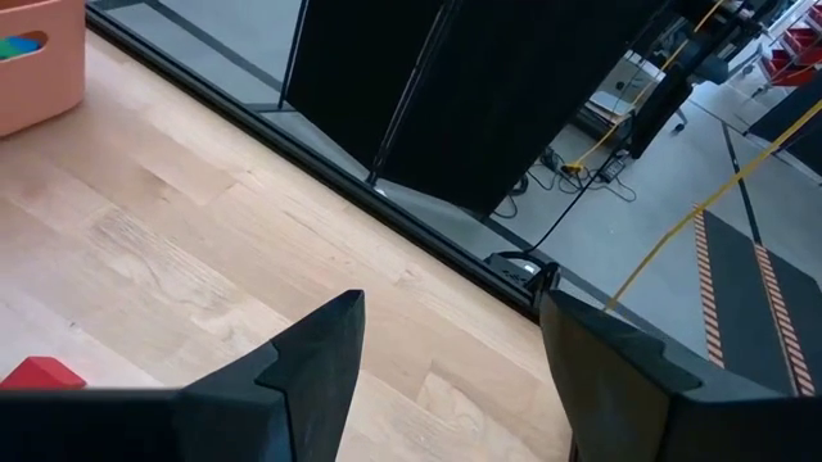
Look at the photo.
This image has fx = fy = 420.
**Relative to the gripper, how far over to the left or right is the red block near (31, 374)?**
Approximately 9.8 inches to the left.

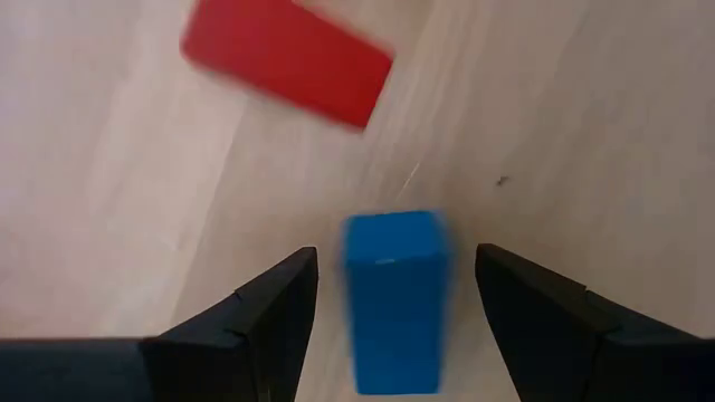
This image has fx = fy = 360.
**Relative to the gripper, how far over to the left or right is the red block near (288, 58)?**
Approximately 1.3 inches to the left.

